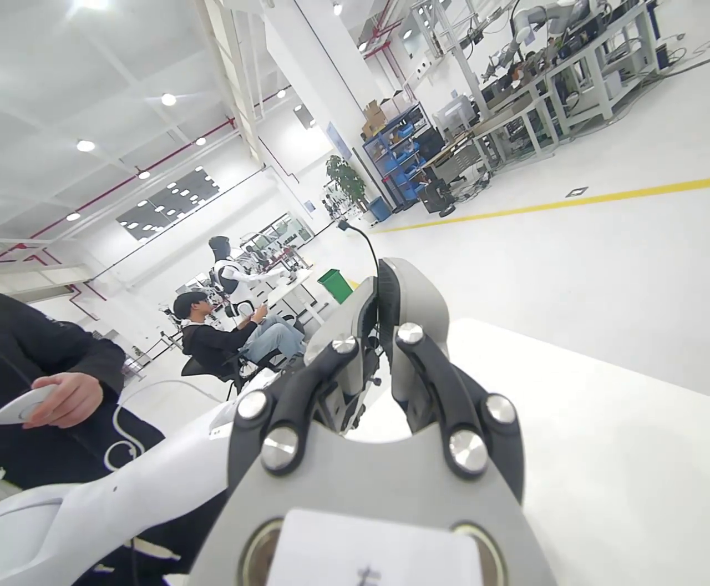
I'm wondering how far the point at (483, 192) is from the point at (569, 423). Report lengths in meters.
approx. 3.58 metres

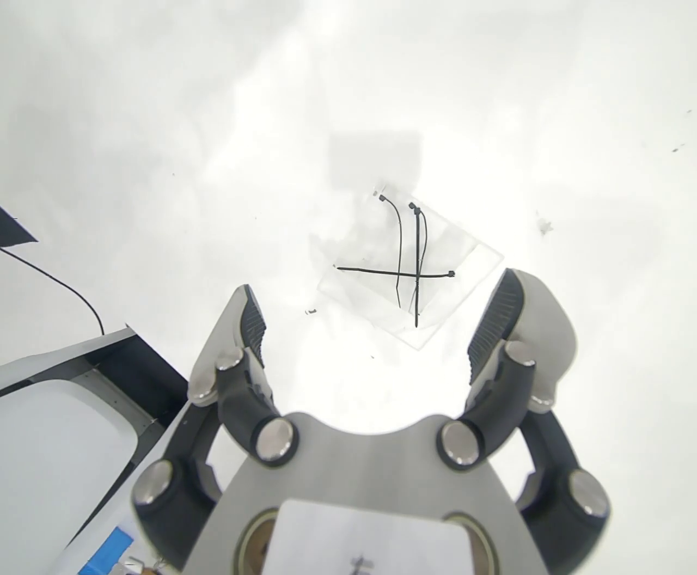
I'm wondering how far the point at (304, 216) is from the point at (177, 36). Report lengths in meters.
approx. 0.15 metres

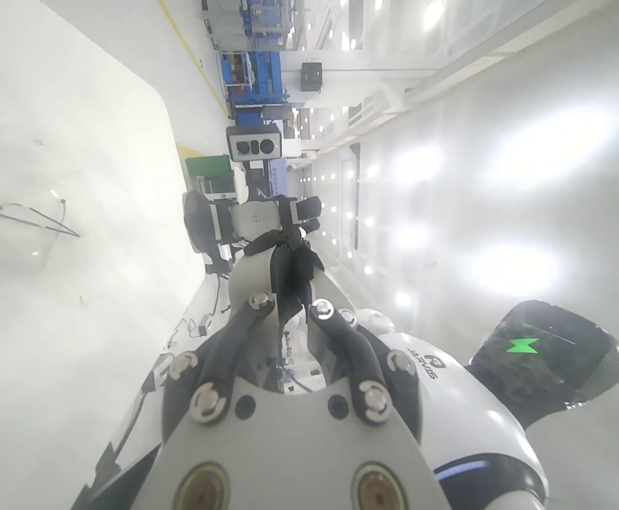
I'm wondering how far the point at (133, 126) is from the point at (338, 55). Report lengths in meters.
approx. 5.29 metres

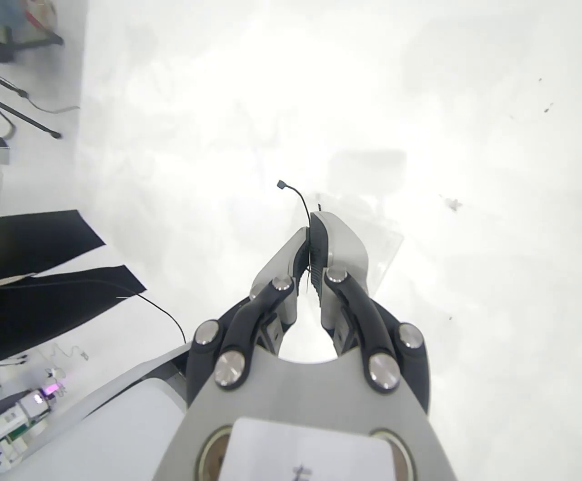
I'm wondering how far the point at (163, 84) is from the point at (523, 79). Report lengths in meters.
approx. 0.36 metres

